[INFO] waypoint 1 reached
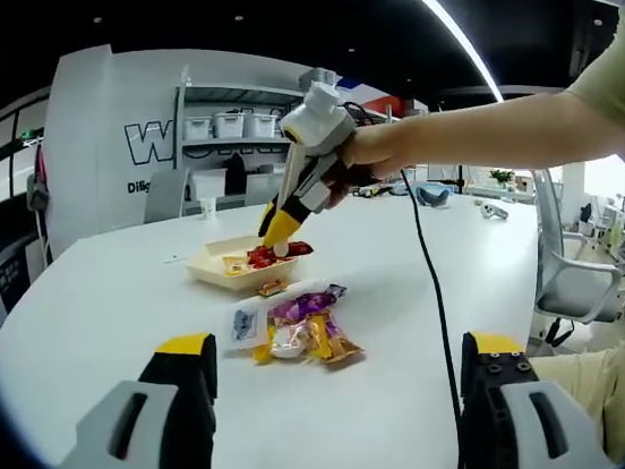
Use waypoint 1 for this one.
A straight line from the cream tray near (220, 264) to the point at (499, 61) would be 464.5 cm long.
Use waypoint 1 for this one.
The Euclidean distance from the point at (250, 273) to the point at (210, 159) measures 271.5 cm.
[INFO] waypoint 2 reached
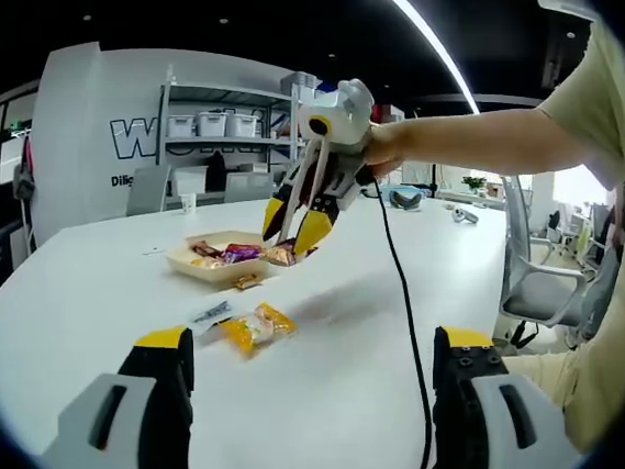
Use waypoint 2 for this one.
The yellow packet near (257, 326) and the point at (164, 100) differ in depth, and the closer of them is the yellow packet near (257, 326).
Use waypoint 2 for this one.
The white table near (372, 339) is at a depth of 22.8 cm.
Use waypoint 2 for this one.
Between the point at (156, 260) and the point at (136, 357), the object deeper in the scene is the point at (156, 260).
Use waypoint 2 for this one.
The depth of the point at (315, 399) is 15.2 cm.
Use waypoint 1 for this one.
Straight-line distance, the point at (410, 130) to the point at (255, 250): 33.2 cm.
